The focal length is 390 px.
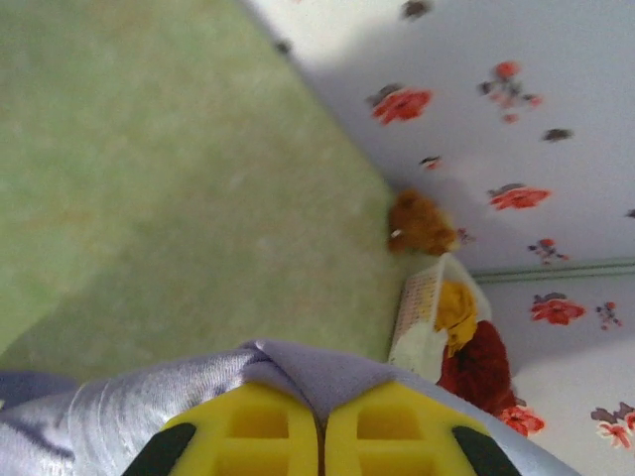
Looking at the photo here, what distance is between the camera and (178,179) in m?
0.495

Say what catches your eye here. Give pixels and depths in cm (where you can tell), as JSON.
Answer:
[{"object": "orange-yellow t-shirt", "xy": [456, 312], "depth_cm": 75.0}, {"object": "brown plush toy", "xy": [419, 223], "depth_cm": 78.2}, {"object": "white basket", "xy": [417, 307], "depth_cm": 76.6}, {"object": "red t-shirt", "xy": [481, 367], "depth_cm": 77.7}, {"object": "lavender t-shirt", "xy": [119, 421]}]

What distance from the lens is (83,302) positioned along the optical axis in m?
0.399

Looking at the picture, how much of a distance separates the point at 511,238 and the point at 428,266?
214 millimetres

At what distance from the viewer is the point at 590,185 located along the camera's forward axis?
749 millimetres

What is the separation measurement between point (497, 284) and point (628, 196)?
15.78 inches

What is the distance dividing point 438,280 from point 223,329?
1.421ft

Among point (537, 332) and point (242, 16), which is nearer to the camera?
point (242, 16)

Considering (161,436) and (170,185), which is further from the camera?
(170,185)

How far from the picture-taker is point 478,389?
770 mm

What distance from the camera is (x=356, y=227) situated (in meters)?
0.758

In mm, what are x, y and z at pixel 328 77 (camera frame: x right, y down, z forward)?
(21, -294, 714)

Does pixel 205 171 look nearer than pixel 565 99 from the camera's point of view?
Yes

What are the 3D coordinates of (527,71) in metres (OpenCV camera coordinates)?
(0.328, -0.259, 0.604)

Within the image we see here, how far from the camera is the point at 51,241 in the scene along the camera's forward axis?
0.385 meters

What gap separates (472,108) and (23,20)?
64.3 cm

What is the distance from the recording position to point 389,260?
2.705 feet

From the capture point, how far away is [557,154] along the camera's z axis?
712 mm
